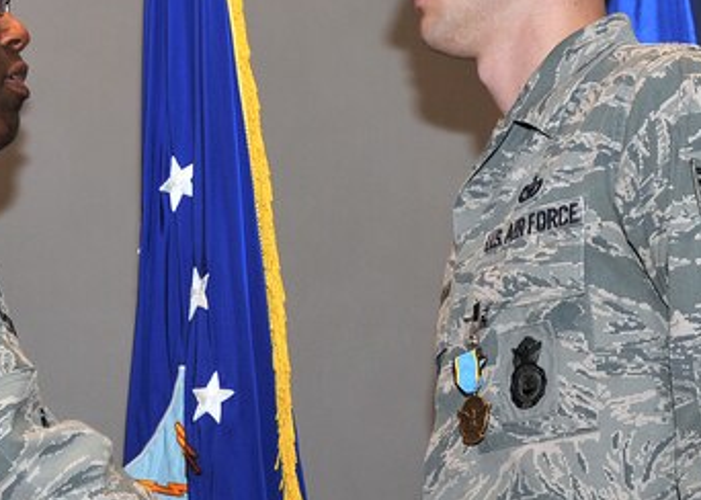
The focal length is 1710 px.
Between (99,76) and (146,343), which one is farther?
(99,76)

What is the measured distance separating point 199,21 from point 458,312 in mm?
1020

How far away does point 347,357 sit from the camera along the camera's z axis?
3793 millimetres

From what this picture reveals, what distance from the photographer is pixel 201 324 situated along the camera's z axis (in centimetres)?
291

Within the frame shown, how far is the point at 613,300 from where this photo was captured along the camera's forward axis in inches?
79.5

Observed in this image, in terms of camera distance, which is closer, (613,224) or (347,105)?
(613,224)

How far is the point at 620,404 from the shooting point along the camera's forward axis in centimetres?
198

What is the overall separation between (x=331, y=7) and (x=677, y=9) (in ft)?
3.72

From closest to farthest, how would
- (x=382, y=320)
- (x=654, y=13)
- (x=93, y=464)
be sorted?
1. (x=93, y=464)
2. (x=654, y=13)
3. (x=382, y=320)

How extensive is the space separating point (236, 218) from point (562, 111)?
0.90m

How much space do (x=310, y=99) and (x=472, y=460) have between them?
189 centimetres

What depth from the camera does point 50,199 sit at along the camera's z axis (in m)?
3.79

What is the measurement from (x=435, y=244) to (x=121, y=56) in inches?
32.7

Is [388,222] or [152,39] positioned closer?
[152,39]

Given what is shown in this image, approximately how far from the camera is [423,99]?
12.7ft

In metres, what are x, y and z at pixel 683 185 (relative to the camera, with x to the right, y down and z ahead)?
(0.37, -0.07, 1.95)

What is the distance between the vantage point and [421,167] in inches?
151

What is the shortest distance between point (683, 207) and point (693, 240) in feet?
0.15

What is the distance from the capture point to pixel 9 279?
3.74m

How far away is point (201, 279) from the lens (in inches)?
116

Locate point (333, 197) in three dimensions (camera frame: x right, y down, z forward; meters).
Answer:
(-0.04, -0.12, 3.84)

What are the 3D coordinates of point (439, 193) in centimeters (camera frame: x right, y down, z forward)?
(20, -13, 383)

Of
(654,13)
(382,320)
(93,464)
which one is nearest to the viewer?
(93,464)
